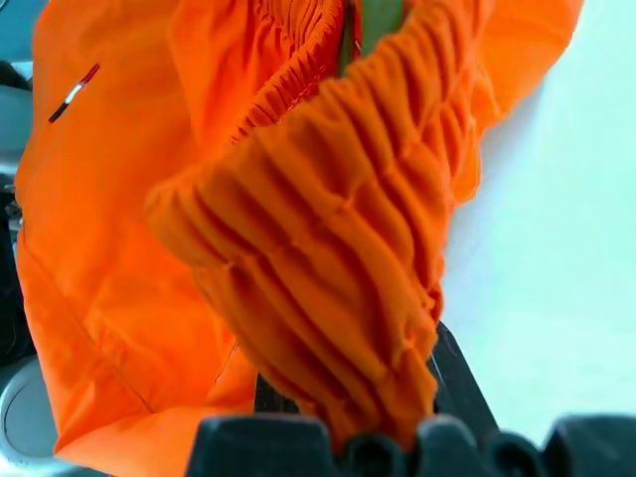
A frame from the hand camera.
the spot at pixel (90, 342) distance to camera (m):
0.154
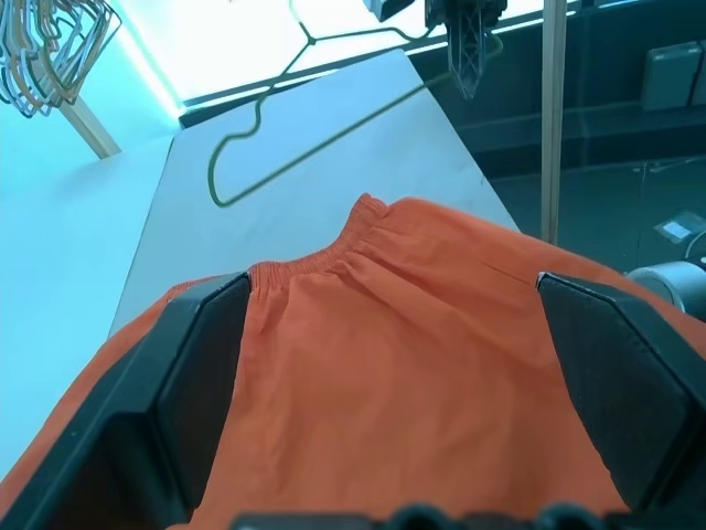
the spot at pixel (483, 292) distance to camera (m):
0.280
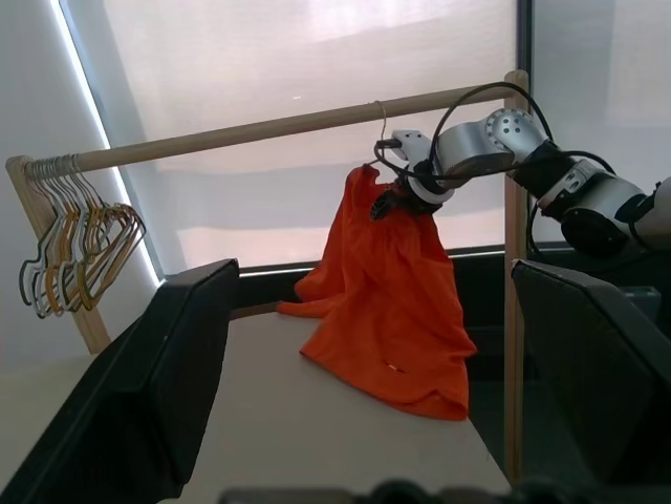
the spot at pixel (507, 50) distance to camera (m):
1.032
